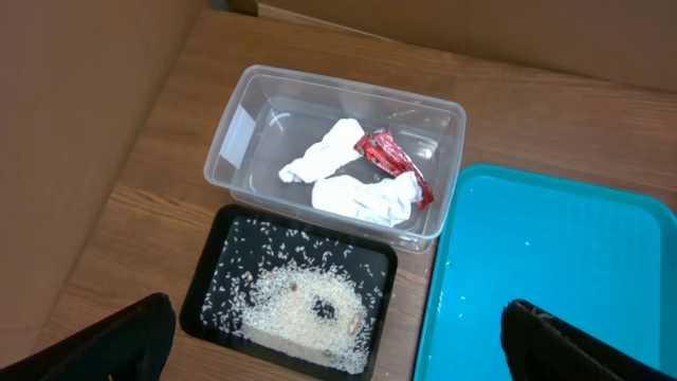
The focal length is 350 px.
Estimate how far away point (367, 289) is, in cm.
48.6
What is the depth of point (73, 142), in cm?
49.2
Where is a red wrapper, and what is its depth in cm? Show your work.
Pixel: (377, 147)
Opposite edges: (366, 134), (433, 196)
Apparent size = √((433 - 366)² + (196 - 134)²) = 91 px
Physical size ≈ 13.2 cm
Distance from the camera = focal length × physical size / apparent size = 350 × 13.2 / 91 = 50.8 cm
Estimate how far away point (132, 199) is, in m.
0.563
